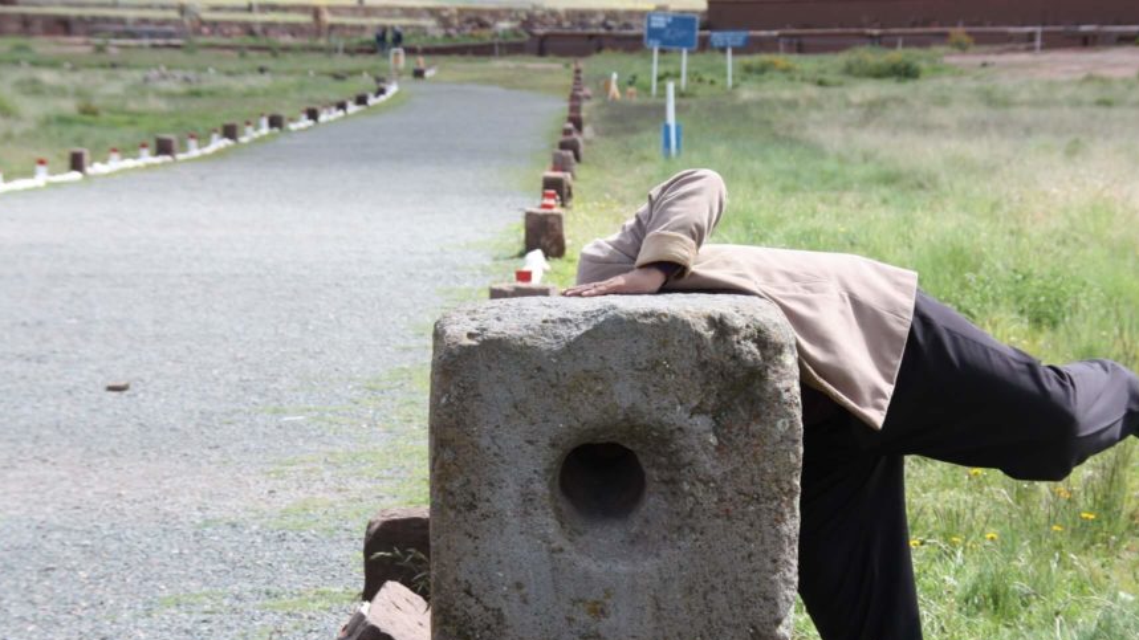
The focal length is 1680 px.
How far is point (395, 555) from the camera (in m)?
5.10
